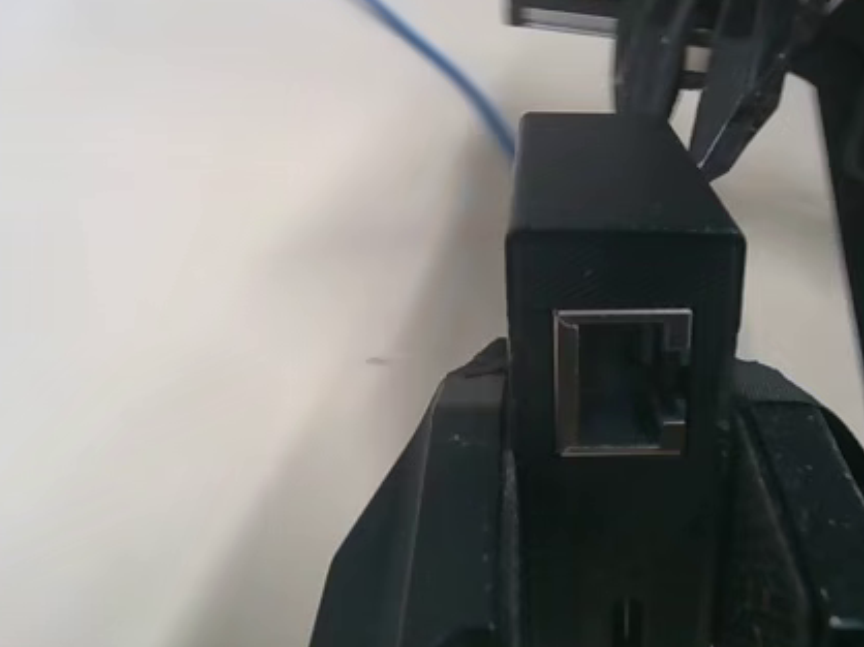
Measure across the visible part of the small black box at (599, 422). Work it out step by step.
Real size ≈ 1.9 cm
Edges: (511, 422), (726, 422)
Size in the image = 726 − 511 = 215 px
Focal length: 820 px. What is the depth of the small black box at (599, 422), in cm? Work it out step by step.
Depth = focal length × real size ÷ size in the image = 820 × 1.9 ÷ 215 = 7.2 cm
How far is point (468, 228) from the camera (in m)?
0.289
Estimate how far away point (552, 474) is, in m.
0.074
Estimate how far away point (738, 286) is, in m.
0.071
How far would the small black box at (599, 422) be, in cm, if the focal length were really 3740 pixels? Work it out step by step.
Depth = focal length × real size ÷ size in the image = 3740 × 1.9 ÷ 215 = 33.1 cm
